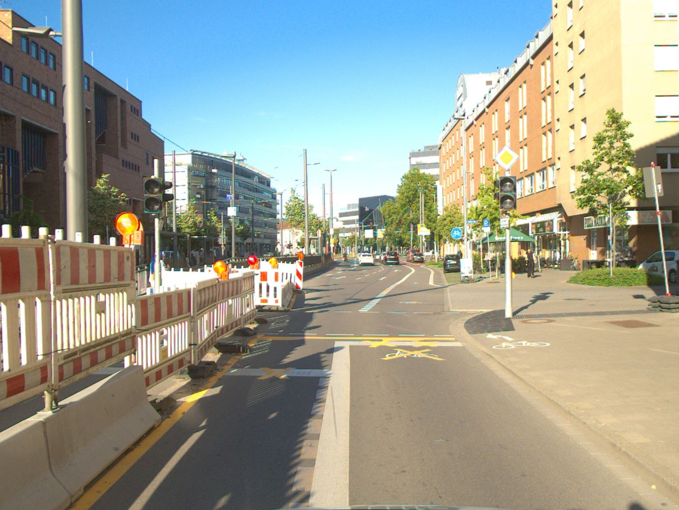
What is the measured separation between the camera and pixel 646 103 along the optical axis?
38.0 m

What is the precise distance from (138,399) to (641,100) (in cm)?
3847

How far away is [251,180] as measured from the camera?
59.3m

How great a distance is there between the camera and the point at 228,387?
7.76 meters

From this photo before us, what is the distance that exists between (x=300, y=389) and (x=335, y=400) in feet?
2.16

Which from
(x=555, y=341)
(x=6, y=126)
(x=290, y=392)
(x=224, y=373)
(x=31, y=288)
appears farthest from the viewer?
(x=6, y=126)

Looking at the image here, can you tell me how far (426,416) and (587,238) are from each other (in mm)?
44895

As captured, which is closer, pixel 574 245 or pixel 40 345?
pixel 40 345

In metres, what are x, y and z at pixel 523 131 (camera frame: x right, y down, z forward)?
(17.07, -10.94, 63.03)

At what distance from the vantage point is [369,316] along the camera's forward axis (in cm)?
1652

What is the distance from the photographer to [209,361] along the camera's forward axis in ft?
29.4

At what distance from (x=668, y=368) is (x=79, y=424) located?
6.66 meters

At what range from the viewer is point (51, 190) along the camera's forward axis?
223 feet

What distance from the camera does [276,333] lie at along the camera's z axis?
13.0m

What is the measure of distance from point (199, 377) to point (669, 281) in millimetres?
10874

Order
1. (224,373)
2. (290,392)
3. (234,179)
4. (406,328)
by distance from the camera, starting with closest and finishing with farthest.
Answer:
1. (290,392)
2. (224,373)
3. (406,328)
4. (234,179)

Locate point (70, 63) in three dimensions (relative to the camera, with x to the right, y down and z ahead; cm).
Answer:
(-407, -276, 1053)

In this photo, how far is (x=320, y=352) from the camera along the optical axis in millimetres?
10589

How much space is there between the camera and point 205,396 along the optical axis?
7395 mm

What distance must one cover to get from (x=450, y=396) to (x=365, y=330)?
635 cm

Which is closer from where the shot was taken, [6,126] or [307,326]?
[307,326]

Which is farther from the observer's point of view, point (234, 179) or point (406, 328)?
point (234, 179)

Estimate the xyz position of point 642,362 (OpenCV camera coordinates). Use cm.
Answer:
(386, 130, 860)
